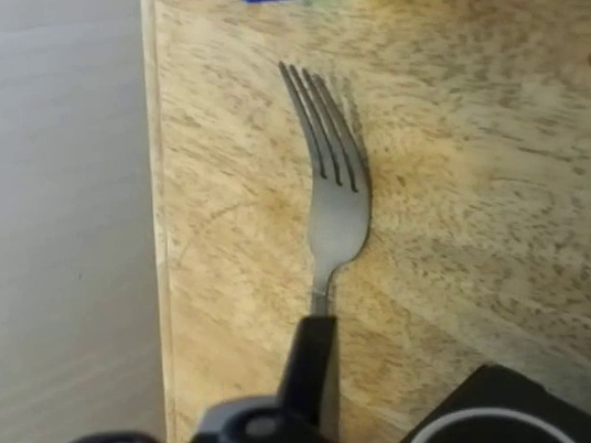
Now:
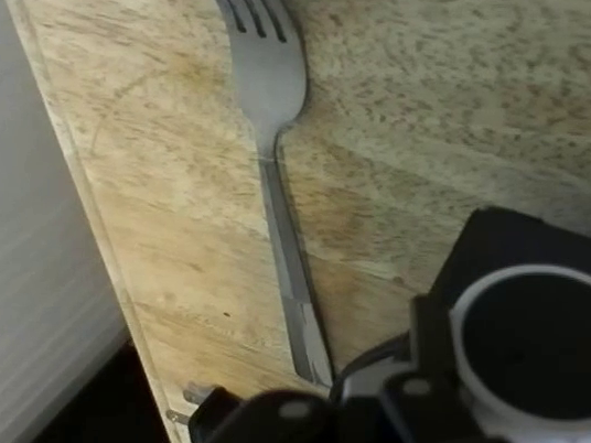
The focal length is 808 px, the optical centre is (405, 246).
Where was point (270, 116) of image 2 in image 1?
[331, 255]
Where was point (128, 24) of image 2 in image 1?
[236, 158]
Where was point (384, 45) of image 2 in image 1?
[437, 209]
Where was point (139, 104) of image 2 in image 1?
[228, 227]
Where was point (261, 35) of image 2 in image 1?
[338, 184]
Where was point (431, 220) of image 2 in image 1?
[451, 378]
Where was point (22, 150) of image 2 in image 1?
[138, 282]
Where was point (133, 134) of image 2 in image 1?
[217, 253]
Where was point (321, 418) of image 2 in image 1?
on the gripper
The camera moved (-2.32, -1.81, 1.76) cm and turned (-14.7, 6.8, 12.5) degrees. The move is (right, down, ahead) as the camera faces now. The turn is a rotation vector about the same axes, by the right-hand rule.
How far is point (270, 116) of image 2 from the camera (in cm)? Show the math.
In image 1: (331, 255)
Lens distortion: small
With the camera's turn undone = (331, 255) rotated by (14.7, -6.8, -12.5) degrees = (210, 71)
Disparity in x = 210 - 270 = -60 px
Pixels from centre = 210 - 405 = -195 px
Depth = (focal length * move right - pixels from centre * move ahead) / disparity = (808 * (-2.32) - (-195) * 1.76) / (-60) = (-1874.56 - (-343.2)) / (-60) = -1531.36 / (-60) = 25.5 cm
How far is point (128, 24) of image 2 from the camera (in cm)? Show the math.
In image 1: (236, 158)
Lens distortion: small
With the camera's turn undone = (236, 158) rotated by (14.7, -6.8, -12.5) degrees = (79, -14)
Disparity in x = 79 - 128 = -49 px
Pixels from centre = 79 - 405 = -326 px
Depth = (focal length * move right - pixels from centre * move ahead) / disparity = (808 * (-2.32) - (-326) * 1.76) / (-49) = (-1874.56 - (-573.76)) / (-49) = -1300.8 / (-49) = 26.5 cm
